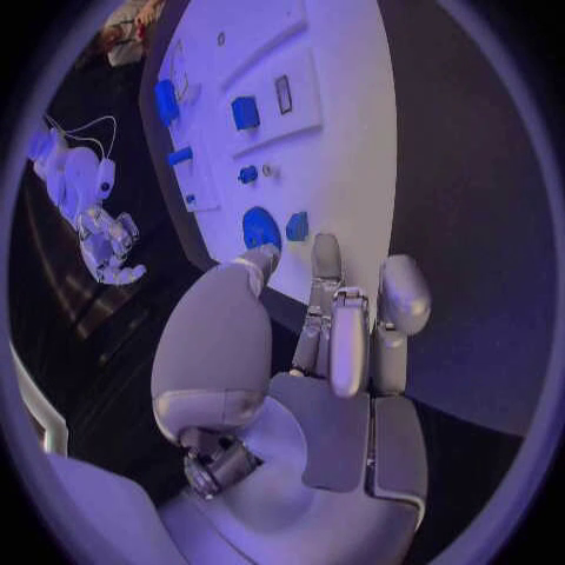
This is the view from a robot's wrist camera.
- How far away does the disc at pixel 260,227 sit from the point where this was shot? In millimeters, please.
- Around 175 millimeters.
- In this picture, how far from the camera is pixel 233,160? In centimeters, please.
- Around 16.8 centimeters.
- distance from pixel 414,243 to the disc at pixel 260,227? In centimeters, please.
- Around 15.4 centimeters.
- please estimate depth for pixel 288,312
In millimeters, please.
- Around 261 millimeters.
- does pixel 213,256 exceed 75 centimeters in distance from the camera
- No.
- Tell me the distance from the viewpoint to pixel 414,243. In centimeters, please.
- Around 10.1 centimeters.
